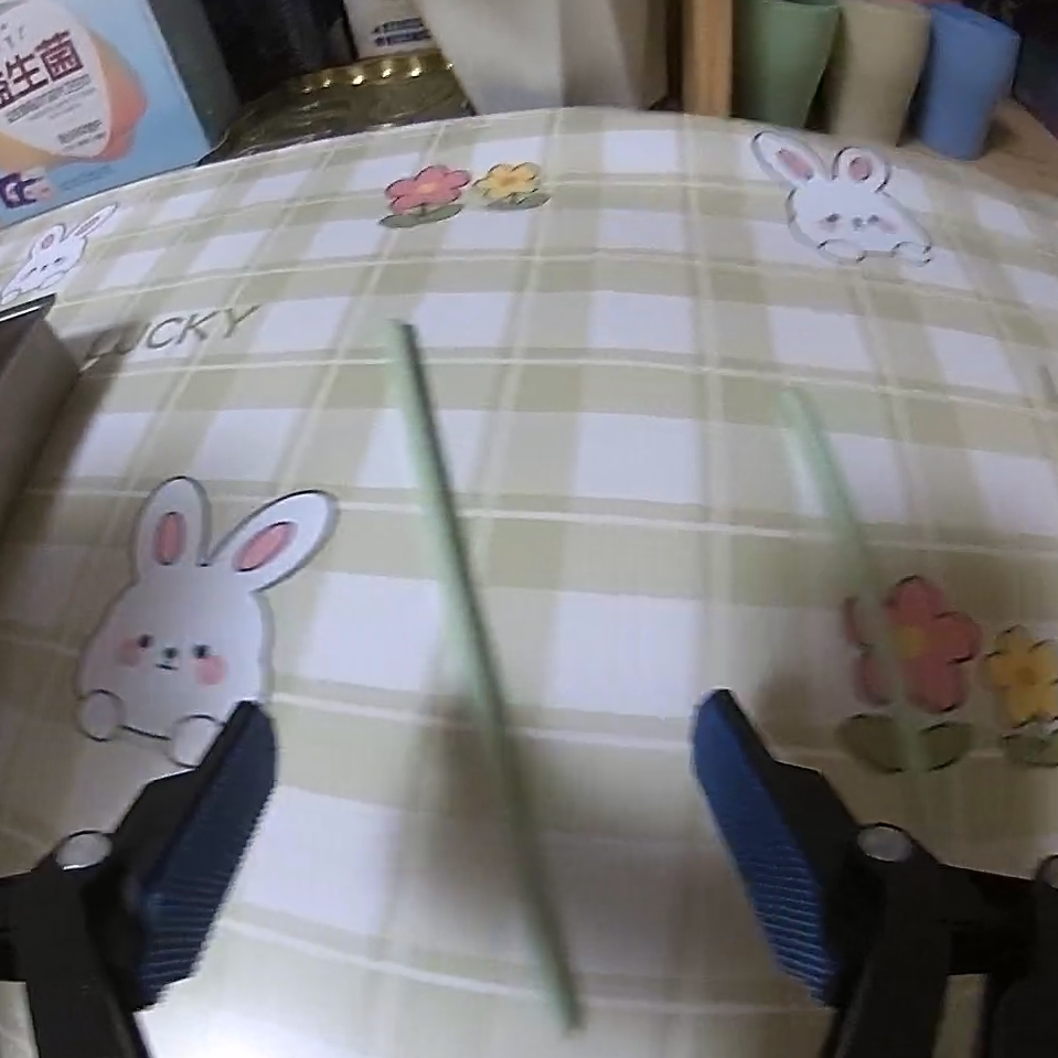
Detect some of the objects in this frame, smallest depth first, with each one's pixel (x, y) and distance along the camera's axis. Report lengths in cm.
red flower: [932, 641]; 15.1 cm
green straw: [799, 412]; 19.6 cm
pink artificial flower: [436, 184]; 30.0 cm

